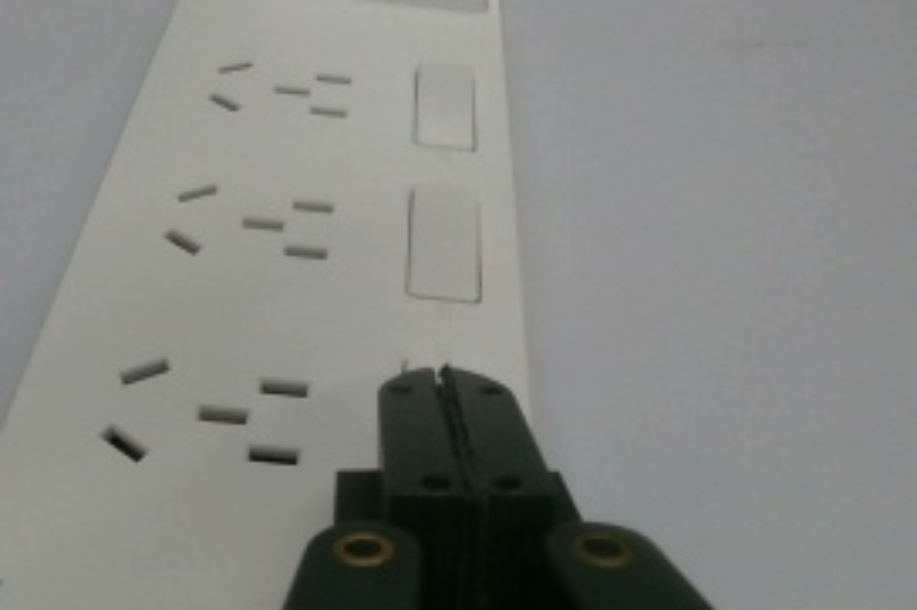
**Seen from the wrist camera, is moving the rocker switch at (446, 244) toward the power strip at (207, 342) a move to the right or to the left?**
left

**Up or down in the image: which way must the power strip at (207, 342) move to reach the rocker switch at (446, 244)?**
up

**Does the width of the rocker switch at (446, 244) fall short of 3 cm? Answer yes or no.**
yes

